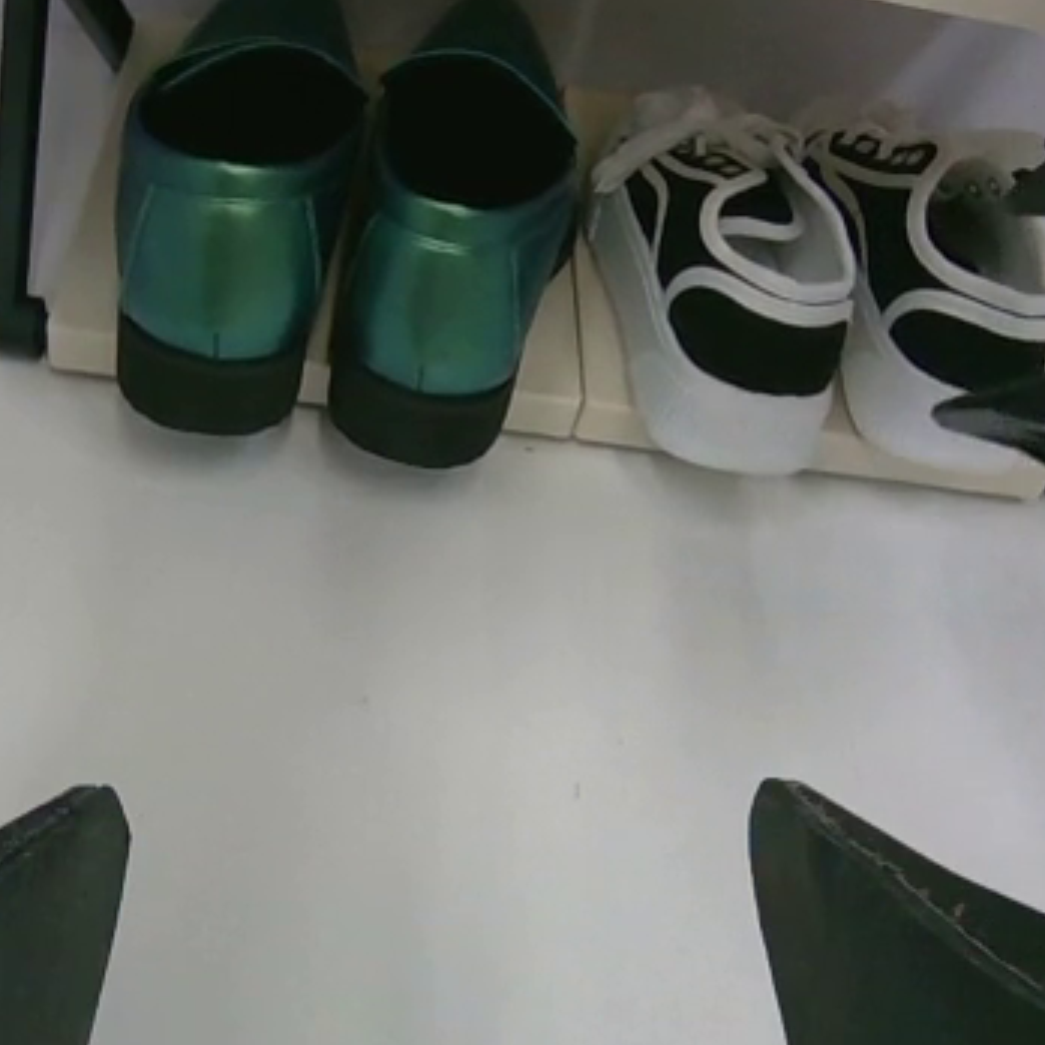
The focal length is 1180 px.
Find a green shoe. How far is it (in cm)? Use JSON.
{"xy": [247, 121], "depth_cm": 44.3}
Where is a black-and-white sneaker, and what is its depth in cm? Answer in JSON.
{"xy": [722, 253], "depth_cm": 44.6}
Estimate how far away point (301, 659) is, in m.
0.445
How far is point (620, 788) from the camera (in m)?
0.438
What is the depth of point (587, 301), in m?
0.544
